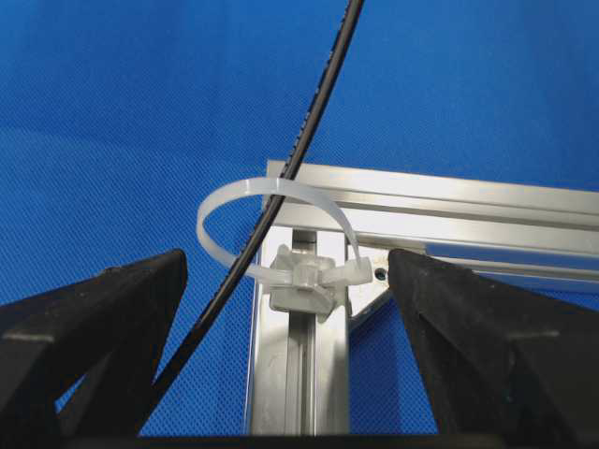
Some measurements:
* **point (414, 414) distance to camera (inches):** 8.2
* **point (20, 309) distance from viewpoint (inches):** 4.1
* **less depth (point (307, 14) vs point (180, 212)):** point (180, 212)
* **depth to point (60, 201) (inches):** 9.3
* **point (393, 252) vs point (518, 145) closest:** point (393, 252)
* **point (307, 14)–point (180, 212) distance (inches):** 5.4
